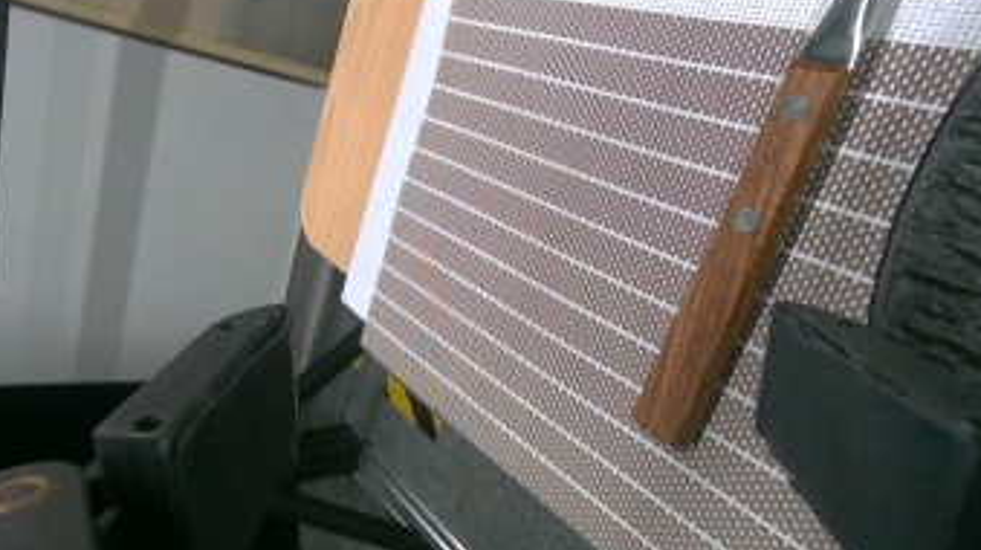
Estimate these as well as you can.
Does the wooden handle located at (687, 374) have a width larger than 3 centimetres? no
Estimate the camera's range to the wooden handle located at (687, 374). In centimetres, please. 16.2
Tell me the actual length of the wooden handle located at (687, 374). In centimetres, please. 9.7
